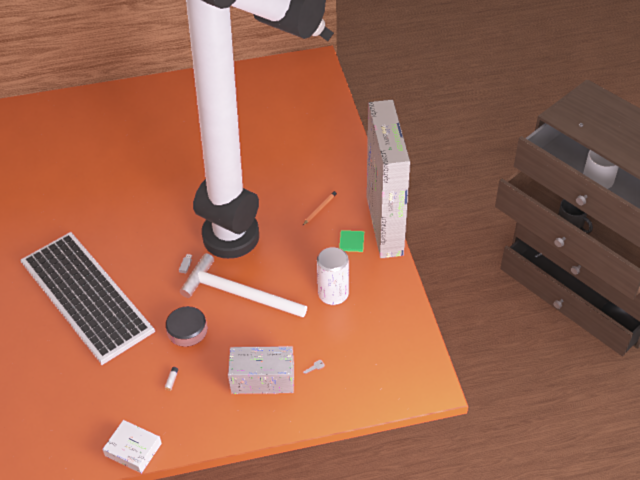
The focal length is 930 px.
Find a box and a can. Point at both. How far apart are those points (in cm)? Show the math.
Box: pixel (387, 178), depth: about 189.6 cm
Can: pixel (332, 275), depth: about 192.6 cm
Difference across the image: about 22.8 cm
Depth difference = 192.6 - 189.6 = 3.0 cm
Straight-line distance = sqrt(difference across the image^2 + depth difference^2) = sqrt(22.8^2 + 3.0^2) = 23.0 cm
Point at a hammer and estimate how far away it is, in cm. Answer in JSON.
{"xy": [235, 288], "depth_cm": 201.4}
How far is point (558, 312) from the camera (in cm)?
300.1
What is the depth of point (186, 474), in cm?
266.4
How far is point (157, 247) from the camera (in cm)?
212.7
